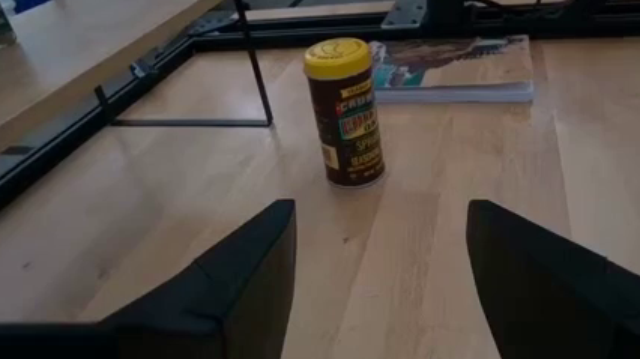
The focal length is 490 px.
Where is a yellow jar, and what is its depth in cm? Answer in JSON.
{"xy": [346, 110], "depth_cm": 35.4}
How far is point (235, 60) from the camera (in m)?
0.667
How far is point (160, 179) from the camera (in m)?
0.443
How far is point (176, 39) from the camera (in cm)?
72.0
